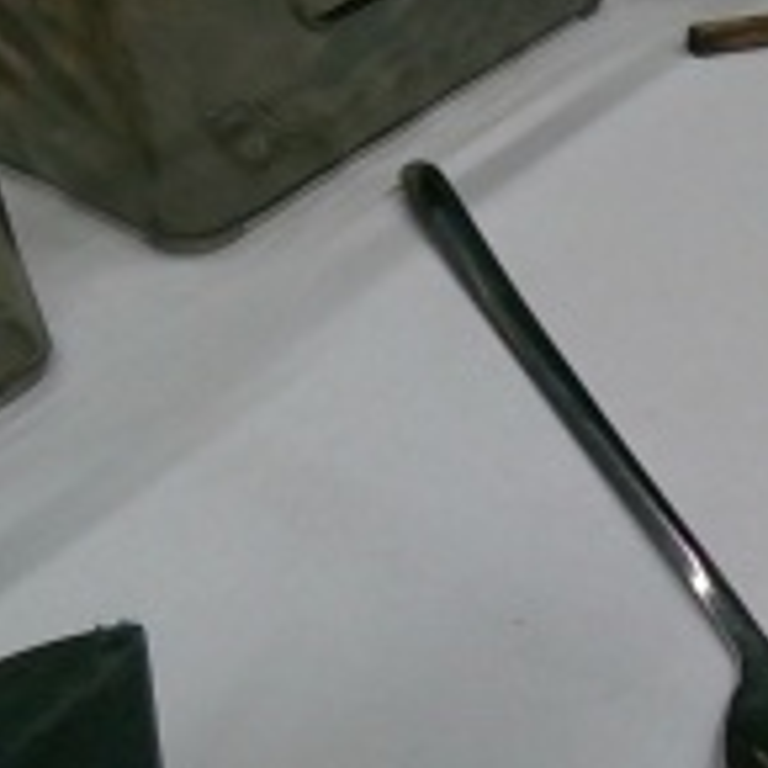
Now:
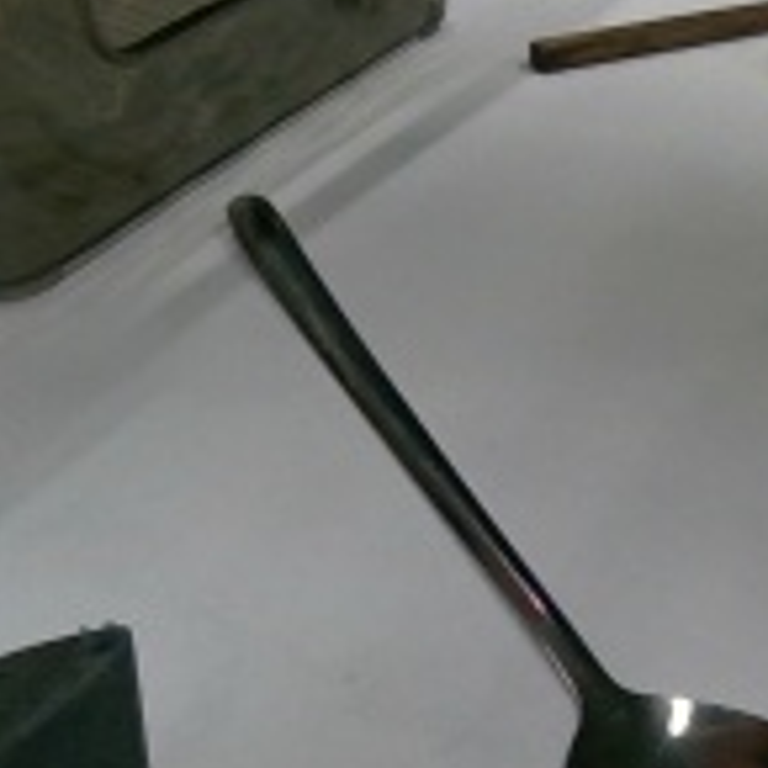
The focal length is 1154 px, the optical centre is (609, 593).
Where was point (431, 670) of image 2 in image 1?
[595, 620]
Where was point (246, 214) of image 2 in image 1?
[417, 180]
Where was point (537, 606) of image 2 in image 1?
[697, 566]
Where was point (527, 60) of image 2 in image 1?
[683, 44]
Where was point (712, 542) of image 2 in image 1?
out of view
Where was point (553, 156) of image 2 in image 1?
[709, 137]
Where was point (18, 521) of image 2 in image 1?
[207, 459]
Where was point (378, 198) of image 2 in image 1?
[540, 171]
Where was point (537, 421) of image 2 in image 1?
[695, 391]
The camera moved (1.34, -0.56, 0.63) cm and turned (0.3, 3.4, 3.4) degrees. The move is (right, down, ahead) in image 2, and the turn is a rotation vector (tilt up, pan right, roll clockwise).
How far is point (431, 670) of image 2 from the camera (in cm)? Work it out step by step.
Match in image 1: (595, 620)
Lens distortion: small
With the camera's turn undone = (595, 620) rotated by (-0.3, -3.4, -3.4) degrees = (528, 629)
Shift in x = 528 - 431 = 97 px
Pixels from centre = 528 - 609 = -81 px
Depth = (focal length · move right - pixels from centre · move ahead) / shift = (1154 · 1.34 - (-81) · 0.63) / 97 = (1546.36 - (-51.03)) / 97 = 1597.39 / 97 = 16.5 cm
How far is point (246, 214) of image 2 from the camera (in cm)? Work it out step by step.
Match in image 1: (417, 180)
Lens distortion: small
With the camera's turn undone = (417, 180) rotated by (-0.3, -3.4, -3.4) degrees = (322, 196)
Shift in x = 322 - 246 = 76 px
Pixels from centre = 322 - 609 = -287 px
Depth = (focal length · move right - pixels from centre · move ahead) / shift = (1154 · 1.34 - (-287) · 0.63) / 76 = (1546.36 - (-180.81)) / 76 = 1727.17 / 76 = 22.7 cm
